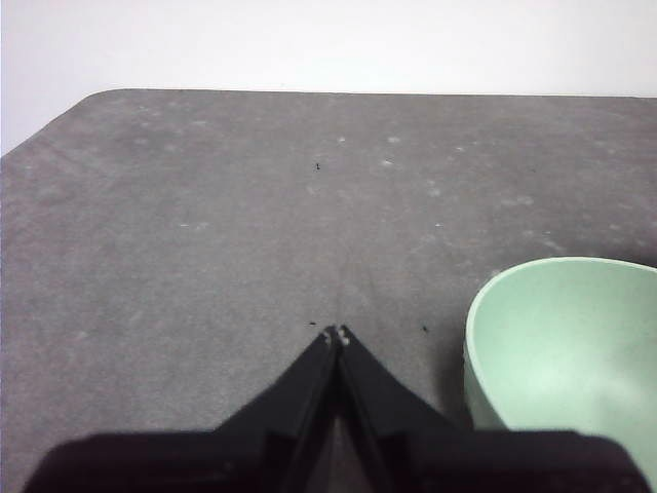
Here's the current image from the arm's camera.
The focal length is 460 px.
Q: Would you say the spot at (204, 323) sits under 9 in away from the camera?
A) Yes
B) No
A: B)
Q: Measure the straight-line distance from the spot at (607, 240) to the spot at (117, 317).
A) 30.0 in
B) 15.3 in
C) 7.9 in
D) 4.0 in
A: B)
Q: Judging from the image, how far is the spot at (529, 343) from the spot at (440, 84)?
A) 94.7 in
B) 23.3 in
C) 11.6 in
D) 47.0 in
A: B)
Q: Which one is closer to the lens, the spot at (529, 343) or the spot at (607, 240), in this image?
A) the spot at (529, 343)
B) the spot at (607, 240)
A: A)
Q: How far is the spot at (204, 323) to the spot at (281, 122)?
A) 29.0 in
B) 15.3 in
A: B)
